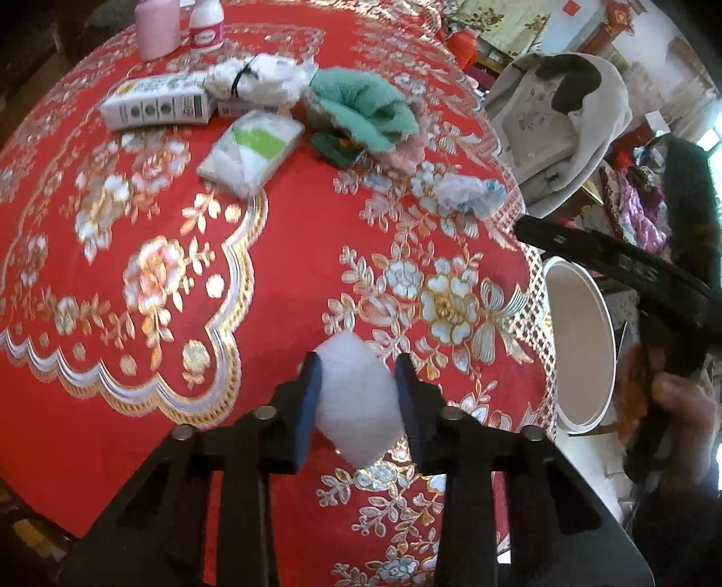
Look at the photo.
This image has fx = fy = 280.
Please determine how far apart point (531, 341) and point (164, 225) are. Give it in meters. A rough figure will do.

0.29 meters

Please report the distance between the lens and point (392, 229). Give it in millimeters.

194 millimeters

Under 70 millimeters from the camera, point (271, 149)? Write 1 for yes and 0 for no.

0

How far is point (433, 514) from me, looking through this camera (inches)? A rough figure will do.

5 inches

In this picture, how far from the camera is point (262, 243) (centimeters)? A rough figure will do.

16 centimeters

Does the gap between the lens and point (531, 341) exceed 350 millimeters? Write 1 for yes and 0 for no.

0

